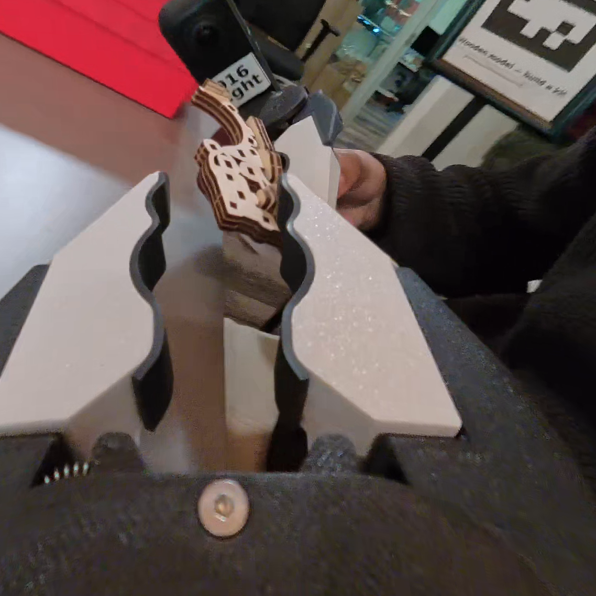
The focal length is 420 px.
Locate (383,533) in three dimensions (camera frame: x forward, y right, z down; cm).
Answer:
(5.6, 0.9, 2.6)

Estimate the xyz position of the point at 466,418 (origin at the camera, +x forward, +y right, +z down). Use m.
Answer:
(0.074, 0.024, 0.017)

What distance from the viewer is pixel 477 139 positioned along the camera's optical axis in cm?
291.3

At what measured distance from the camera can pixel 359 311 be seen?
8.7cm

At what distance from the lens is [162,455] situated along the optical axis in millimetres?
184

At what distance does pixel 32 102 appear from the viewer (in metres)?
0.268

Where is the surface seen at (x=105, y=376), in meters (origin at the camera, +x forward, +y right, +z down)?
(0.069, -0.032, 0.013)

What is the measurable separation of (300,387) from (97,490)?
0.115 feet

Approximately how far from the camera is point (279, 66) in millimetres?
1977

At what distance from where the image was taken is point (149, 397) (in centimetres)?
7.2

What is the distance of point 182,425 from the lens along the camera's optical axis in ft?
0.652

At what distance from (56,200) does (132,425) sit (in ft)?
0.688

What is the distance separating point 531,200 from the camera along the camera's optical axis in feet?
1.181

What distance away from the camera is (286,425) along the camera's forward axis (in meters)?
0.245
